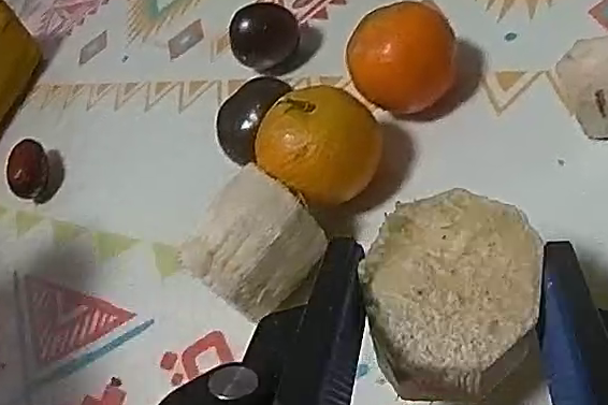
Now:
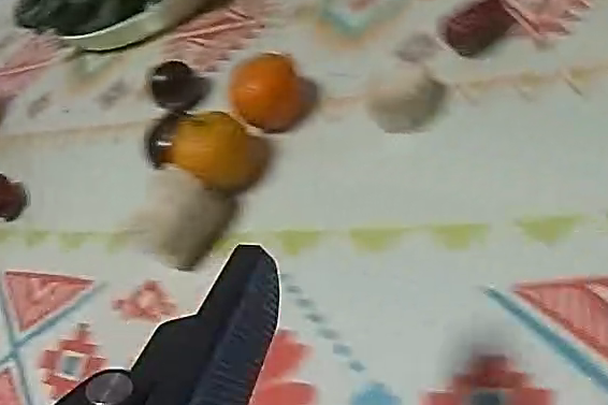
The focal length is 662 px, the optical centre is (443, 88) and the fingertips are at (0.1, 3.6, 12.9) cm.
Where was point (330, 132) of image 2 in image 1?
[499, 126]
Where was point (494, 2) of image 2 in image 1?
out of view
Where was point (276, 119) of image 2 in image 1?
[417, 99]
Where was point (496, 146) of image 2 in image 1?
out of view
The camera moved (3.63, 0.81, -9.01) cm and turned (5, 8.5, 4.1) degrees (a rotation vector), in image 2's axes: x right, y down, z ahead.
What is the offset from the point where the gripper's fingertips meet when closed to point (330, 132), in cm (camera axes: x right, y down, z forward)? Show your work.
Match in image 1: (499, 126)
Lens distortion: small
With the camera's turn undone = (499, 126) rotated by (-5, -8.5, -4.1) degrees = (405, 184)
Disparity in x = 405 - 330 = 75 px
Pixels from centre = 405 - 443 = -38 px
Depth = (focal length * move right - pixels from centre * move ahead) / disparity = (662 * 3.63 - (-38) * (-9.01)) / 75 = (2403.06 - 342.38) / 75 = 2060.68 / 75 = 27.5 cm
Right of the camera = (x - centre x) * depth / focal length = (330 - 443) * 27.5 / 662 = -4.7 cm
Down from the camera = (y - centre y) * depth / focal length = (132 - 88) * 27.5 / 662 = 1.8 cm
Offset = (right, down, depth) - fingertips = (-4.7, 1.8, 27.5) - (0.1, 3.6, 12.9) = (-4.8, -1.8, 14.6) cm
Would the fingertips close on that exact spot? no
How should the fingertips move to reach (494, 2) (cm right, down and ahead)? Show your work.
Match in image 1: out of view, so can't triangulate
Depth: about 28.0 cm
Right of the camera = (x - centre x) * depth / focal length = (494 - 443) * 28.0 / 662 = 2.2 cm
Down from the camera = (y - centre y) * depth / focal length = (2 - 88) * 28.0 / 662 = -3.6 cm
Offset = (right, down, depth) - fingertips = (2.2, -3.6, 28.0) - (0.1, 3.6, 12.9) = (2.1, -7.2, 15.1) cm
Would the fingertips close on that exact spot? no
